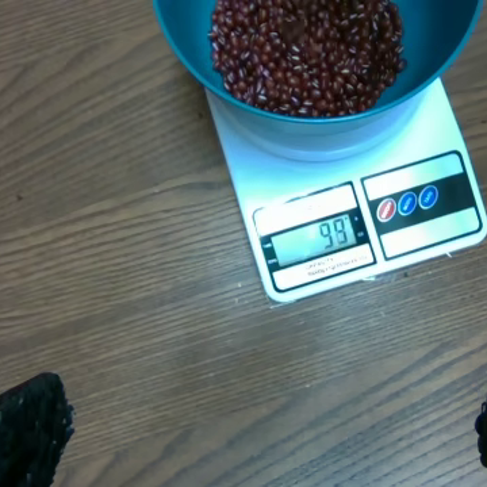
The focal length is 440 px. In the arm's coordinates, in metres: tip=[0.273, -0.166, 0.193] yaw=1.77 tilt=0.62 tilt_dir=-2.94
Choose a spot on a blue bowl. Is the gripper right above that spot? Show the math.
Blue bowl: pixel (437, 19)
Spot straight below the gripper: (282, 343)
Gap right in the image ~ 0.088 m
Gap up in the image ~ 0.186 m
Image right, in the arm's axes = (cos(yaw), sin(yaw)) = (cos(1.77), sin(1.77)) = (-0.198, 0.980)
Image up, in the arm's axes = (-sin(yaw), cos(yaw)) = (-0.980, -0.198)
Move = gap right * image right + gap up * image up = 0.088 * (-0.198, 0.980) + 0.186 * (-0.980, -0.198) = (-0.200, 0.049) m
New position = tip + move = (0.273, -0.166) + (-0.200, 0.049) = (0.073, -0.117) m
Length of the move = sqrt((-0.200)**2 + 0.049**2) = 0.206 m
Lined up (within 0.02 m)? 0.206 >= 0.02, so no
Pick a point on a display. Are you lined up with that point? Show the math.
Display: pixel (326, 236)
Spot straight below the gripper: (282, 343)
Gap right in the image ~ 0.028 m
Gap up in the image ~ 0.070 m
Image right, in the arm's axes = (cos(yaw), sin(yaw)) = (cos(1.77), sin(1.77)) = (-0.198, 0.980)
Image up, in the arm's axes = (-sin(yaw), cos(yaw)) = (-0.980, -0.198)
Move = gap right * image right + gap up * image up = 0.028 * (-0.198, 0.980) + 0.070 * (-0.980, -0.198) = (-0.074, 0.014) m
New position = tip + move = (0.273, -0.166) + (-0.074, 0.014) = (0.199, -0.152) m
Length of the move = sqrt((-0.074)**2 + 0.014**2) = 0.075 m
Lined up (within 0.02 m)? 0.075 >= 0.02, so no
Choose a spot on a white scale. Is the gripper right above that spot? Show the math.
White scale: pixel (359, 198)
Spot straight below the gripper: (282, 343)
Gap right in the image ~ 0.048 m
Gap up in the image ~ 0.093 m
Image right, in the arm's axes = (cos(yaw), sin(yaw)) = (cos(1.77), sin(1.77)) = (-0.198, 0.980)
Image up, in the arm's axes = (-sin(yaw), cos(yaw)) = (-0.980, -0.198)
Move = gap right * image right + gap up * image up = 0.048 * (-0.198, 0.980) + 0.093 * (-0.980, -0.198) = (-0.101, 0.029) m
New position = tip + move = (0.273, -0.166) + (-0.101, 0.029) = (0.172, -0.137) m
Length of the move = sqrt((-0.101)**2 + 0.029**2) = 0.105 m
Lined up (within 0.02 m)? 0.105 >= 0.02, so no
